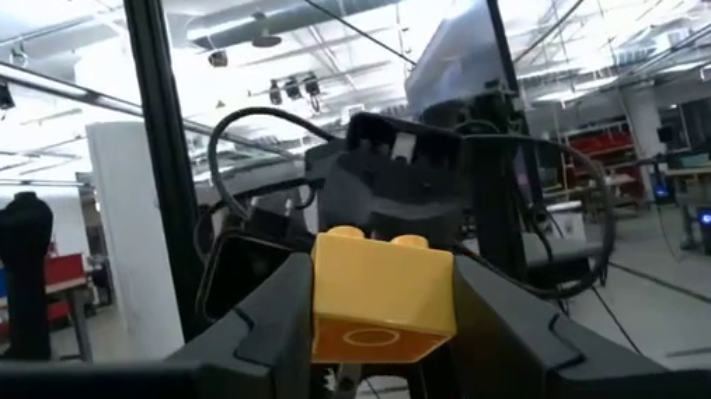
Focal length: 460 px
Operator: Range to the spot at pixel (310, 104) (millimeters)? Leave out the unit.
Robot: 4747
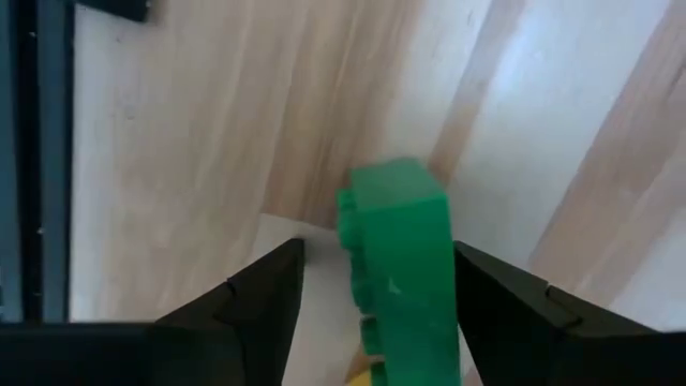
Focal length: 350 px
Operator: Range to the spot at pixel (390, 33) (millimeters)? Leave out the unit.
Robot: 84
